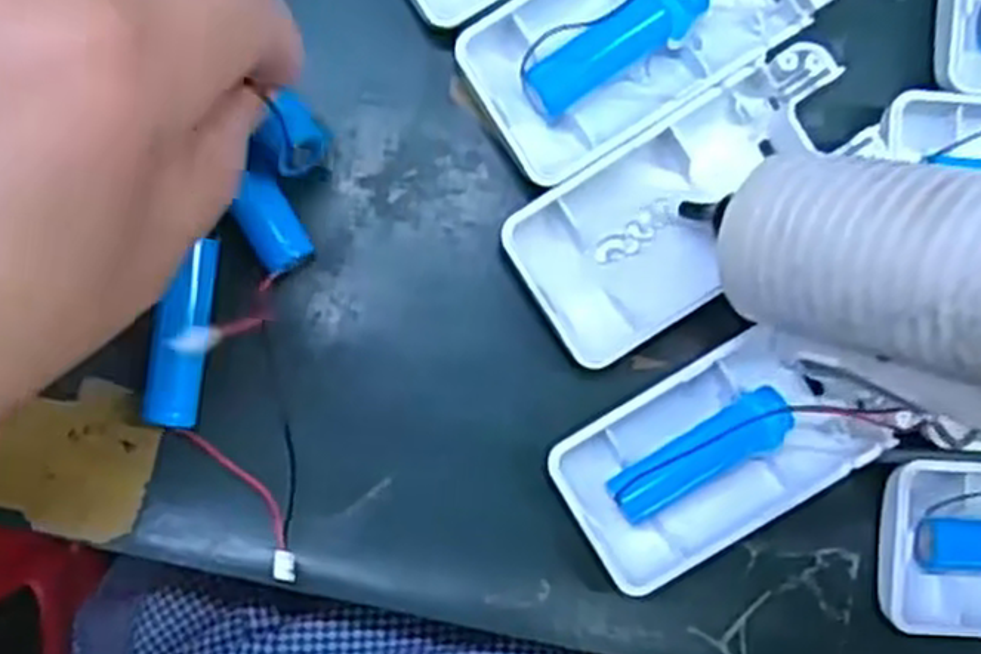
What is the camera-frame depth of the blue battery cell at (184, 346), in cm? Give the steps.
Edge pixels: (198, 241), (173, 430)
Actual span parallel to the image plane ≈ 5.0 cm
Span in the image = √((198 - 173)² + (430 - 241)²) = 191 px
Focal length ≈ 1060 px
Distance = focal length · actual span / span in the image = 1060 · 5.0 / 191 = 27.7 cm
